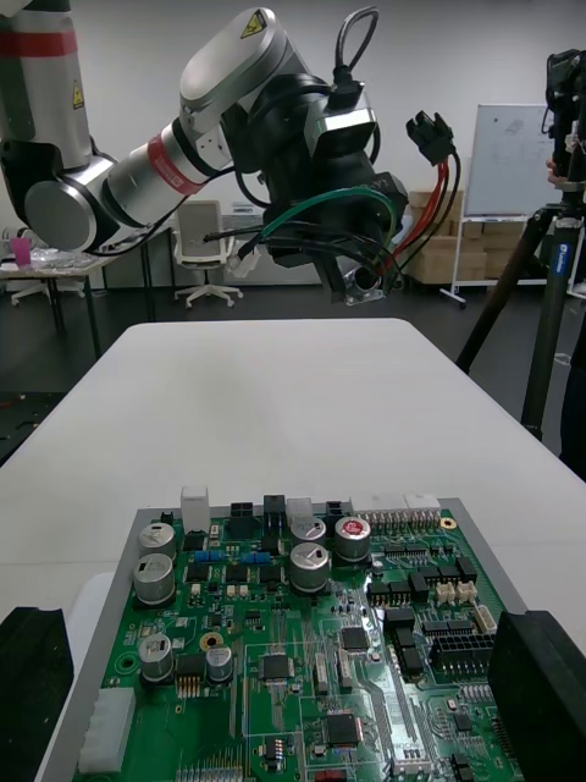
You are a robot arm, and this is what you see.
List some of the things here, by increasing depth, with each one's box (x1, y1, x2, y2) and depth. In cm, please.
black tripod: [457, 50, 586, 440]; 94.7 cm
pink cup: [11, 237, 31, 268]; 253.3 cm
whiteboard: [465, 105, 559, 216]; 429.2 cm
white office chair: [175, 199, 243, 308]; 436.6 cm
white office chair: [11, 280, 85, 307]; 456.2 cm
brown cardboard box: [450, 220, 483, 239]; 456.9 cm
brown cardboard box: [483, 222, 525, 238]; 457.7 cm
brown cardboard box: [408, 252, 486, 285]; 468.1 cm
brown cardboard box: [486, 250, 512, 279]; 469.0 cm

